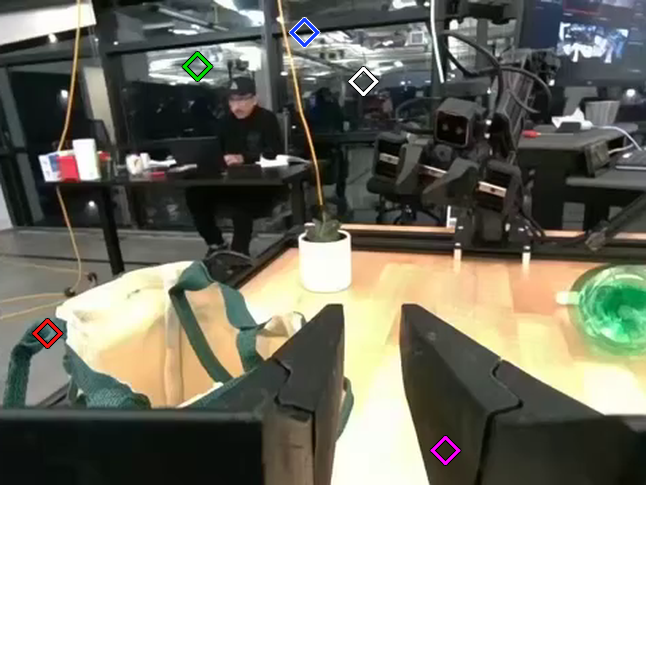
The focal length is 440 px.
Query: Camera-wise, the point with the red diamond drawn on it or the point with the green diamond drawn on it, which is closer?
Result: The point with the red diamond drawn on it.
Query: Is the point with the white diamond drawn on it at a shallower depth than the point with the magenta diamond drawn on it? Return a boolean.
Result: False
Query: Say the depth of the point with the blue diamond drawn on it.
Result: Approximately 3.45 m.
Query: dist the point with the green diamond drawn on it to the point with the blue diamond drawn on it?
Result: Approximately 0.98 m.
